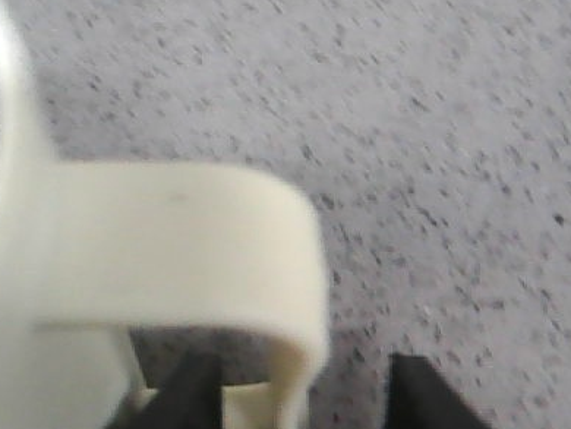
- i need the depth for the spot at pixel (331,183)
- Roughly 17.6cm
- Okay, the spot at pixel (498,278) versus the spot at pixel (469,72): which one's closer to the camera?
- The spot at pixel (498,278)
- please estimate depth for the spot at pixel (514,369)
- Roughly 15.1cm
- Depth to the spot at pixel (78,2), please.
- Roughly 20.9cm
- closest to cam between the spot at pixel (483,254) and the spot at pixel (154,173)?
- The spot at pixel (154,173)
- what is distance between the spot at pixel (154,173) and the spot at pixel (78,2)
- Roughly 15.2cm
